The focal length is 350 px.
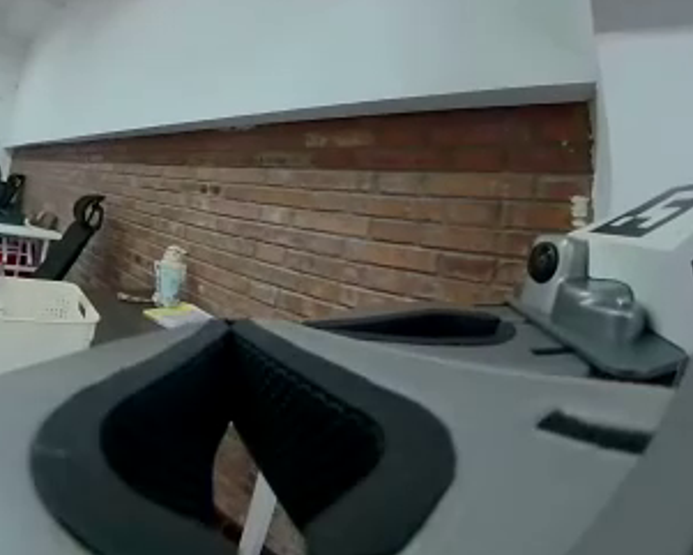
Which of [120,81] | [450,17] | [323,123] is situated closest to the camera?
[450,17]

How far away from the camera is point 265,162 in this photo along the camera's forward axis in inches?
41.73

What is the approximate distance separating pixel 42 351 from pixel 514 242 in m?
0.924

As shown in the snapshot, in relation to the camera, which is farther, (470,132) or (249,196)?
(249,196)

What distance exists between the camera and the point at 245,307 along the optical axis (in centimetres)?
112.1

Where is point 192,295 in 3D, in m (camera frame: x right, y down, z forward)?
(-0.552, 0.092, 1.237)

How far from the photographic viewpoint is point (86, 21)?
1.653m

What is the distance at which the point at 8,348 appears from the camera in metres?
0.418

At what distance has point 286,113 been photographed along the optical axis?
880mm

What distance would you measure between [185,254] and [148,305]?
22.5 centimetres

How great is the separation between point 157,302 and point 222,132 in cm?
66.7

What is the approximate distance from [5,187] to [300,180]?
352.4cm

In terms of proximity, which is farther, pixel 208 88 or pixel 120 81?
pixel 120 81

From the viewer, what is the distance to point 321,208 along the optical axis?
3.216 feet

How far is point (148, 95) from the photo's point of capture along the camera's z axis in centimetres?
116.4

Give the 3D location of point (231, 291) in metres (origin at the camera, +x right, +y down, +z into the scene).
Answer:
(-0.371, 0.058, 1.148)

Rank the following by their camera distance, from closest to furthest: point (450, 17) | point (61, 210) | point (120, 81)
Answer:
1. point (450, 17)
2. point (120, 81)
3. point (61, 210)

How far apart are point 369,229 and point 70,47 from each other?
291.9cm

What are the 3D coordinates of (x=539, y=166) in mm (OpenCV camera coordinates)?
(421, -203, 732)

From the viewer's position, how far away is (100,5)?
1536 mm

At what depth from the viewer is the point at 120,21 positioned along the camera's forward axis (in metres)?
1.337

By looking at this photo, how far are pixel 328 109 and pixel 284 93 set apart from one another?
5.58 inches
